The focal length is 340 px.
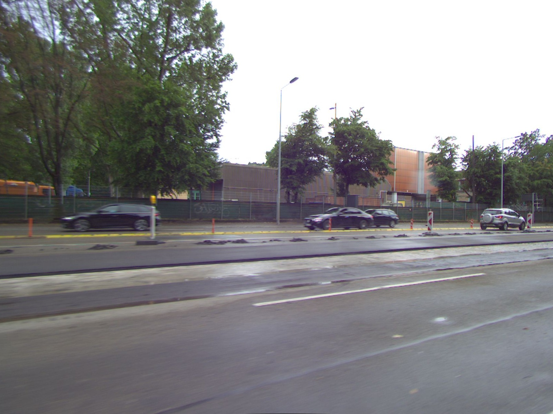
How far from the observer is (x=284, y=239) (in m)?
12.5

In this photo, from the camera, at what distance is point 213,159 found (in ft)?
82.6

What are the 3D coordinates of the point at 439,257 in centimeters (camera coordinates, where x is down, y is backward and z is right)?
(144, -983, 480)

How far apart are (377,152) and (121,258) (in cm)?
2929

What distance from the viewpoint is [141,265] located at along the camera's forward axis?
7.85 meters

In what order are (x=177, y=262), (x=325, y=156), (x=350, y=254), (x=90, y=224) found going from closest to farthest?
(x=177, y=262) → (x=350, y=254) → (x=90, y=224) → (x=325, y=156)

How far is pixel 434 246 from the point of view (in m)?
12.5

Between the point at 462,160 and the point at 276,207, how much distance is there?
34.5 metres

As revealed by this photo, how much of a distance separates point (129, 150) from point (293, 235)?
1440 cm

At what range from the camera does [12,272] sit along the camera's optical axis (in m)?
6.87

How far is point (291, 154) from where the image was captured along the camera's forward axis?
103 feet

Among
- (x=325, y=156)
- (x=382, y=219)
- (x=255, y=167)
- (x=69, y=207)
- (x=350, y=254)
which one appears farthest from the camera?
(x=255, y=167)

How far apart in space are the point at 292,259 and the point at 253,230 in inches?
331

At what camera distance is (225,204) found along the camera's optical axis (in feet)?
90.9

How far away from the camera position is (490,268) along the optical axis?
8.11 meters

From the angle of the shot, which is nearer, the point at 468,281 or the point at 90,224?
the point at 468,281

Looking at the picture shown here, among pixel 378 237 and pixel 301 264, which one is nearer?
pixel 301 264

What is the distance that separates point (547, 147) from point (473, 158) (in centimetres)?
1764

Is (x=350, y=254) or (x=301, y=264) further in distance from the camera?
(x=350, y=254)

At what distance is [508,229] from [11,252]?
81.1 feet

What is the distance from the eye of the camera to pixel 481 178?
43883mm

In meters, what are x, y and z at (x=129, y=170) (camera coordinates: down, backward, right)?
(-2.58, -25.29, -10.70)

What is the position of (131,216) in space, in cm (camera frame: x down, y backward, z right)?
(50, -1808, -756)
